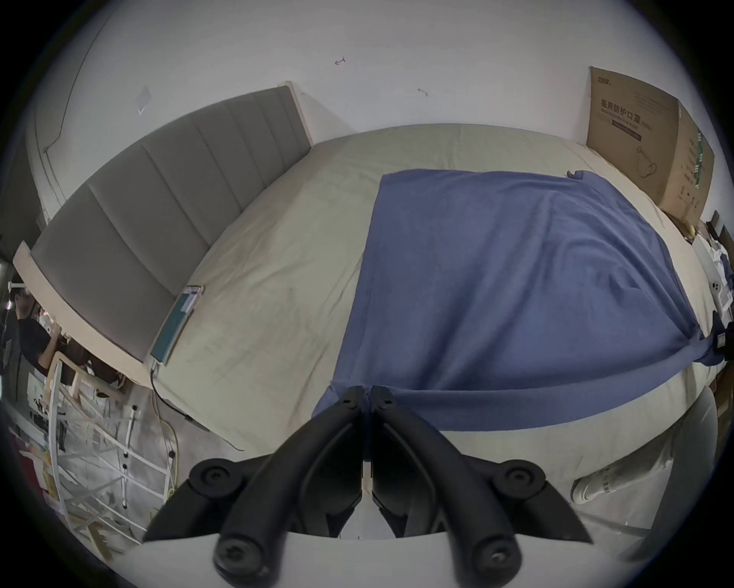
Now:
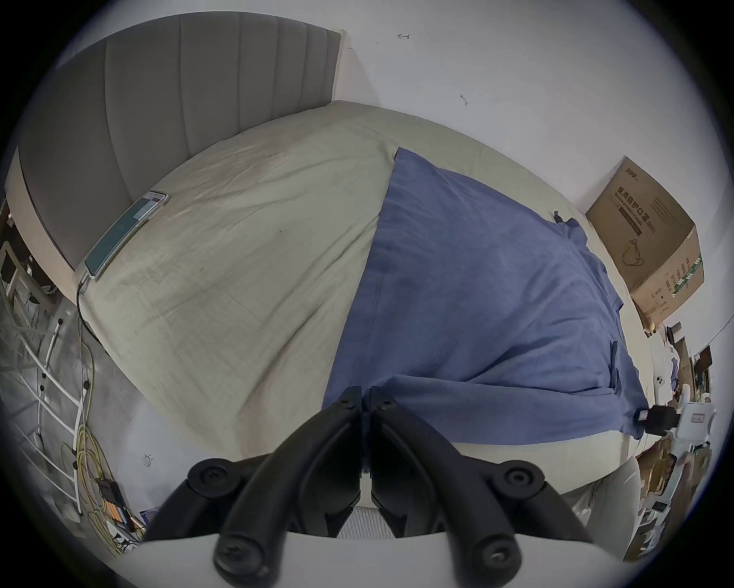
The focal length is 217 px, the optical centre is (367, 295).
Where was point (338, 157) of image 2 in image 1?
[326, 205]
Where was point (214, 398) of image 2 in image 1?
[267, 425]
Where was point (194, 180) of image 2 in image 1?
[219, 267]
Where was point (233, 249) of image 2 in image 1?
[262, 315]
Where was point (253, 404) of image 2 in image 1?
[294, 424]
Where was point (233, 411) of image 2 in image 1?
[282, 431]
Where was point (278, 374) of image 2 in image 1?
[309, 398]
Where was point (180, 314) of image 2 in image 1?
[235, 373]
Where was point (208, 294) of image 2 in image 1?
[252, 354]
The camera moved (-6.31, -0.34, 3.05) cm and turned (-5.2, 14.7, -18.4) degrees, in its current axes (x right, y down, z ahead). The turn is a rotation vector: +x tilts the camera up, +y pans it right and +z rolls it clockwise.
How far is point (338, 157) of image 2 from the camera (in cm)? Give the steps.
Match in image 1: (326, 205)
Lens distortion: too large to triangulate
Depth by eye ≈ 33.5 cm
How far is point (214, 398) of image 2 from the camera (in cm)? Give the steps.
Match in image 1: (267, 425)
Lens distortion: too large to triangulate
Depth by eye ≈ 11.6 cm
